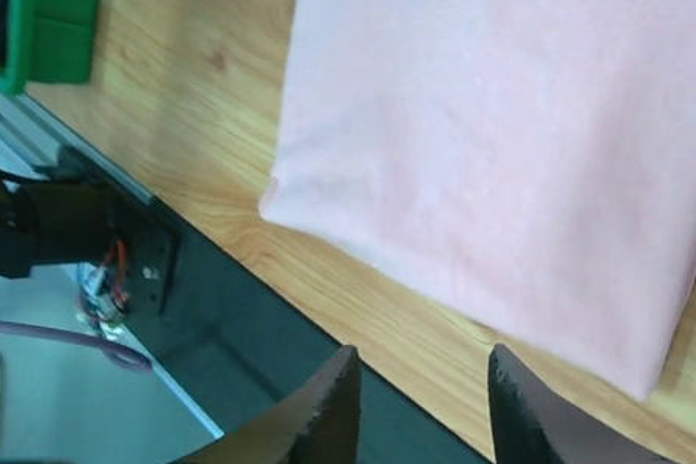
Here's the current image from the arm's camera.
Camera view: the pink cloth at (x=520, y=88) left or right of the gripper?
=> right
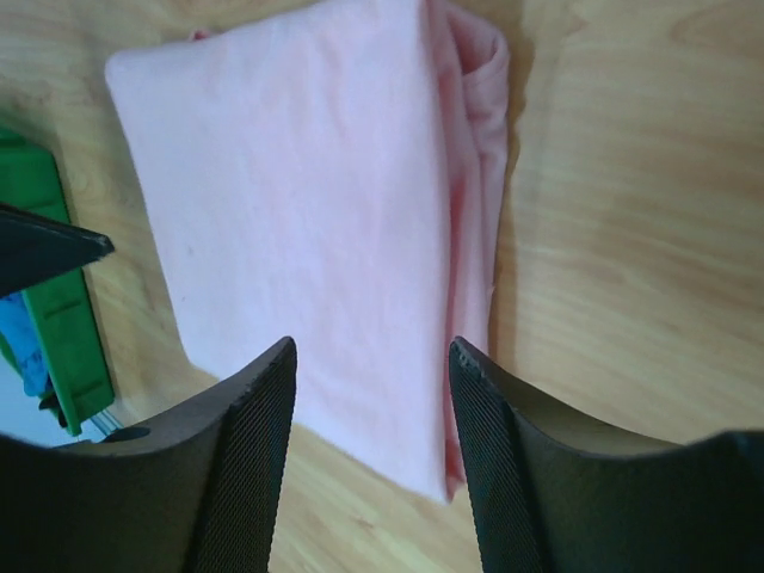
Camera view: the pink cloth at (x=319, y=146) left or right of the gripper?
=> left
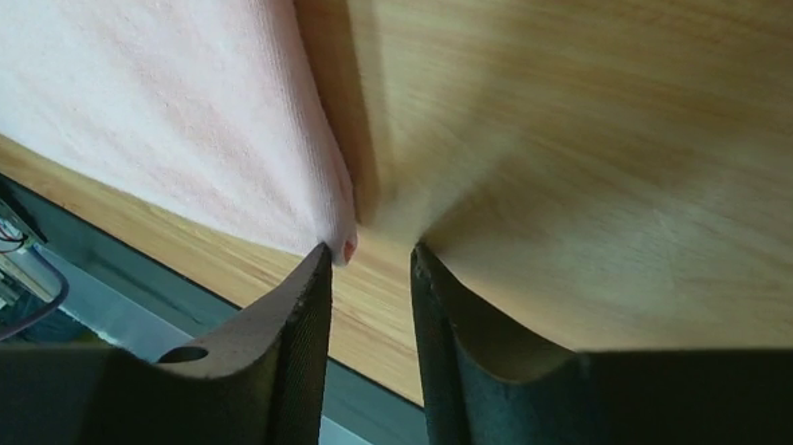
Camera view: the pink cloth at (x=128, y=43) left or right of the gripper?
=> left
